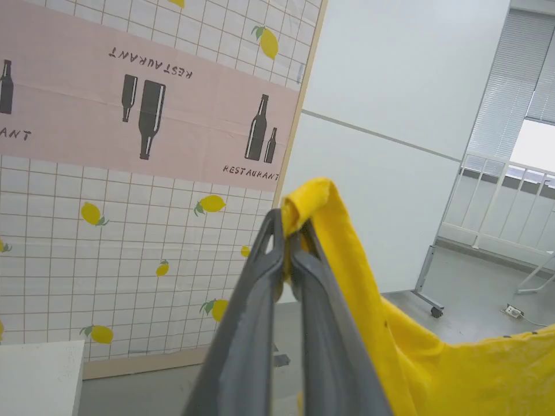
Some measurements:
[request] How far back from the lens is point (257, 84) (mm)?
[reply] 730 millimetres.
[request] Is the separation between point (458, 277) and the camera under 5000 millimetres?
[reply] Yes.
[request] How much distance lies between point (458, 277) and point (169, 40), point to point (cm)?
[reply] 260.0 centimetres.
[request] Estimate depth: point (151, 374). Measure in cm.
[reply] 87.4 centimetres.
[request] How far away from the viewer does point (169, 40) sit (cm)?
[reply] 60.3 centimetres.
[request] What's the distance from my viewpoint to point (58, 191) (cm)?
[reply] 61.1 centimetres.
